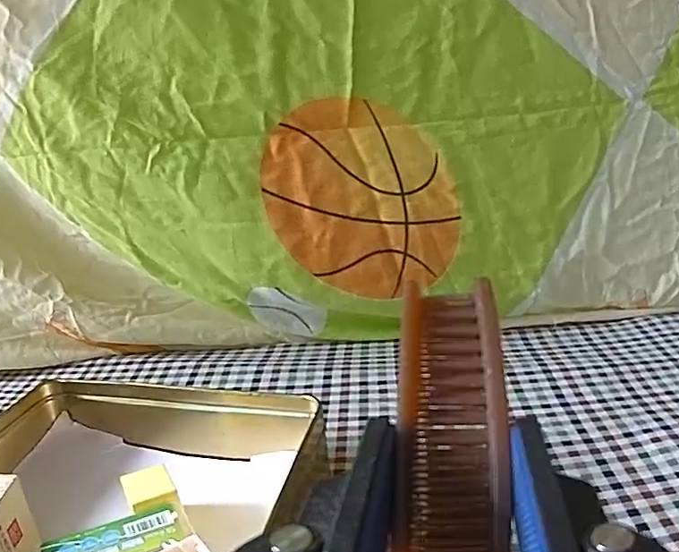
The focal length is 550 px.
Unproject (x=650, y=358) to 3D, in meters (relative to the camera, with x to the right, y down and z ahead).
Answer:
(0.251, 0.067, 0.390)

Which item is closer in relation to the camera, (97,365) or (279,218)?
(279,218)

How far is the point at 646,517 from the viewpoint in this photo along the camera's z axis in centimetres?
22.2

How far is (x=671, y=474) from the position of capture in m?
0.249

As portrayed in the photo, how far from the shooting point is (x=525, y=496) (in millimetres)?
88

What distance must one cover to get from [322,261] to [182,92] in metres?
0.171

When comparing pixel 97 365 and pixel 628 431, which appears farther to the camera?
pixel 97 365

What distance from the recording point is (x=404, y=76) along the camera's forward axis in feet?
1.295

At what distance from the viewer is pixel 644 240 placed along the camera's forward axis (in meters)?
0.438

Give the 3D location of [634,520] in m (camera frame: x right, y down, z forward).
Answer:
(0.141, 0.122, 0.222)

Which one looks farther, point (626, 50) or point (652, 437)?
point (626, 50)

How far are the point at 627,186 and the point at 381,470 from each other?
42.0 centimetres

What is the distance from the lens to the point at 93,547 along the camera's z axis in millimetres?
198

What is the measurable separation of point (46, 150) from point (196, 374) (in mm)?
223

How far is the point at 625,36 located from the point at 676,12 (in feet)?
0.221

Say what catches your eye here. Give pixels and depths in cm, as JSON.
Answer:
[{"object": "open gold tin box", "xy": [180, 401], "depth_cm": 30.6}, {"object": "green packet", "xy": [108, 548], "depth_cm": 19.8}, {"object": "basketball-print sheet", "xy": [359, 43], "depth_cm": 38.7}, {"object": "brown translucent comb", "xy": [453, 472], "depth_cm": 10.8}]

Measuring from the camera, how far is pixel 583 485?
0.087 metres

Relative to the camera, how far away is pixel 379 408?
369 mm
